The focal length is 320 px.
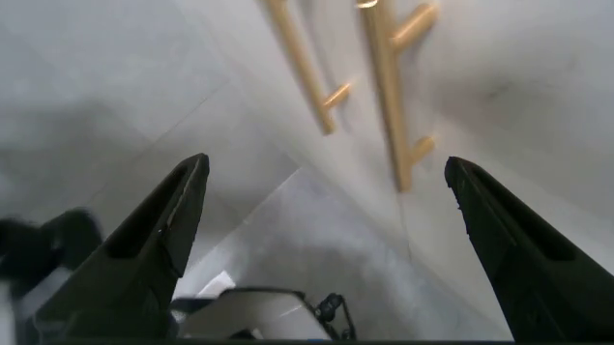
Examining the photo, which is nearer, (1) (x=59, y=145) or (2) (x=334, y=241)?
(1) (x=59, y=145)

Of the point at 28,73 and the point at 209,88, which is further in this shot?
the point at 209,88

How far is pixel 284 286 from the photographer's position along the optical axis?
78.3 cm

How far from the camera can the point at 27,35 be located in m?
0.405

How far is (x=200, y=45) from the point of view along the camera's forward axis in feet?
1.748

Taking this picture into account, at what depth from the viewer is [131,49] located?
0.475 meters

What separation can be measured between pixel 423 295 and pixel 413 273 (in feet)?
0.155

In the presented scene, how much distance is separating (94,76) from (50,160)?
0.549 feet

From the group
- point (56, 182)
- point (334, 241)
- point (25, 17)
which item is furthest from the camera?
point (334, 241)

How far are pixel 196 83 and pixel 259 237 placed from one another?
45.3cm

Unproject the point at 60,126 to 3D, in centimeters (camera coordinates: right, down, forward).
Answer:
(-38.9, -7.3, 49.3)

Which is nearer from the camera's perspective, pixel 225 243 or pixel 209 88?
pixel 209 88

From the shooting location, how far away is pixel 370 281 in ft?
2.358

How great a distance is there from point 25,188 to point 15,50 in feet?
0.769

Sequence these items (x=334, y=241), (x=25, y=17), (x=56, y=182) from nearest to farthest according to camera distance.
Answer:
(x=25, y=17) < (x=56, y=182) < (x=334, y=241)

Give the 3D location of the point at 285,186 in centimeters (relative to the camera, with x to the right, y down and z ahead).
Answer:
(-5.9, 4.1, 89.7)

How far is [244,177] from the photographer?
0.796m

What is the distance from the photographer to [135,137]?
574mm

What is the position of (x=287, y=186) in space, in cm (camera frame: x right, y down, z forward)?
(-5.4, 3.8, 90.0)

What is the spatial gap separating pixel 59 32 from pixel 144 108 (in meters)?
0.158

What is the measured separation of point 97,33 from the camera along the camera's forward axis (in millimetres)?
440

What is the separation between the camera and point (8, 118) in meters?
0.451

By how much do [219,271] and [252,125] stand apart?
42.0 centimetres
